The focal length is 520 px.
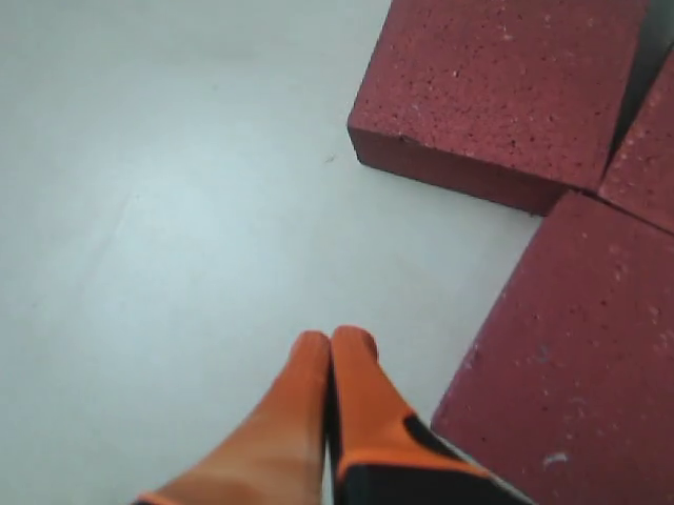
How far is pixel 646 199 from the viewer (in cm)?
22.1

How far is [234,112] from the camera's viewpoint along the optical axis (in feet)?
1.091

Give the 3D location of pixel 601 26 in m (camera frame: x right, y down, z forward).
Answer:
(0.121, -0.093, 0.239)

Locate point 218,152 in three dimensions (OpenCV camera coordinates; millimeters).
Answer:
(-73, -49, 327)

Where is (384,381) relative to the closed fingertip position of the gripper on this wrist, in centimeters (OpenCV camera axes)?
(0.9, -0.5, -2.7)

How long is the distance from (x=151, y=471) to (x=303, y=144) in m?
0.200

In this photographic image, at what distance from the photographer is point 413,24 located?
26.3cm

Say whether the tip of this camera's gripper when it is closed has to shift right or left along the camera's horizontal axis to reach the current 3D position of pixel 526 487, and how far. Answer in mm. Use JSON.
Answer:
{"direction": "right", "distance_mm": 73}

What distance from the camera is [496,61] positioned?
249 millimetres

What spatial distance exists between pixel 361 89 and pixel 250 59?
11.4 centimetres

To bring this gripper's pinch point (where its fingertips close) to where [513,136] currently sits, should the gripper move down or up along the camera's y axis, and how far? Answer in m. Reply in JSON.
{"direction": "up", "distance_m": 0.074}

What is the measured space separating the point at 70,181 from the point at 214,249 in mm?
117

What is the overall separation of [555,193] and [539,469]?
0.387ft

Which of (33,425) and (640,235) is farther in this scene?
(33,425)

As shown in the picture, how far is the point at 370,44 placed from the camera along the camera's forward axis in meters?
0.324

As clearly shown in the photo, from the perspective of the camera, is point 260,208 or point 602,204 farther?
point 260,208

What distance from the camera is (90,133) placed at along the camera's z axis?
35.1 cm

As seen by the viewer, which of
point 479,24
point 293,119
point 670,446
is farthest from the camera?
point 293,119

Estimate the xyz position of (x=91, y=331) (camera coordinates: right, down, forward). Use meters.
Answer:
(-0.142, 0.060, 0.306)

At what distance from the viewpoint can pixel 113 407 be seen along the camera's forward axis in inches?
11.41

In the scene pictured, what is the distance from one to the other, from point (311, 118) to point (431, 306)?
0.135 metres

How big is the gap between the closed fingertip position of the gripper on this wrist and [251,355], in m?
0.176

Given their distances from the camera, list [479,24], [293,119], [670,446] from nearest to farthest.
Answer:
[670,446] → [479,24] → [293,119]

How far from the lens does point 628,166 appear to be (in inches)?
8.91

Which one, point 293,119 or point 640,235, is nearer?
point 640,235

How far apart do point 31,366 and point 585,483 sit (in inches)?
11.51

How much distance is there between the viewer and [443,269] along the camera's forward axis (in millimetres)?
279
